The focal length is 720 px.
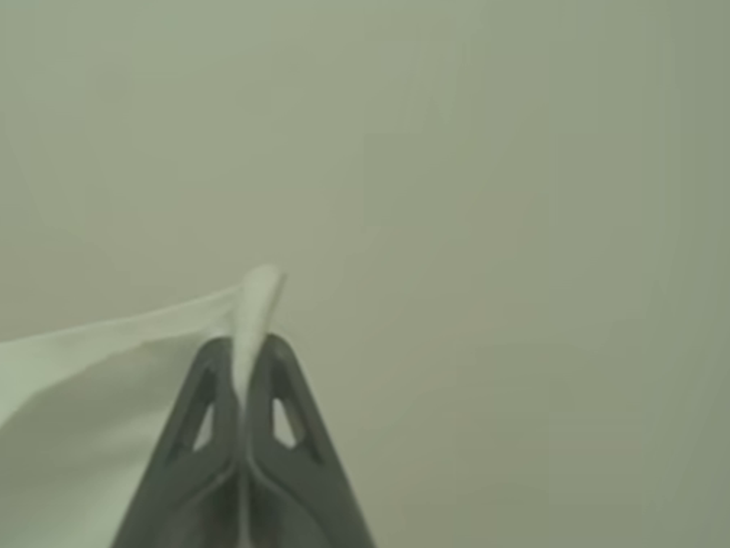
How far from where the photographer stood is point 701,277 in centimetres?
39.5

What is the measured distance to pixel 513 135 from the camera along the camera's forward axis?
0.39 metres

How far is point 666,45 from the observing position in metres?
0.40

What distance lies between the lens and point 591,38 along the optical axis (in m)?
0.40

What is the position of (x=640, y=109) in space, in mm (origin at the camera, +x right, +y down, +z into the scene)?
(140, -84, 396)

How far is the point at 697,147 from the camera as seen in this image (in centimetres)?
39.6

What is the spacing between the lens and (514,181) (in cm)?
39.4

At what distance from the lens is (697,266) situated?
0.40 m

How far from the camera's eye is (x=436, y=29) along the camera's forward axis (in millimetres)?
394

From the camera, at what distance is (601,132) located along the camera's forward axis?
0.40m
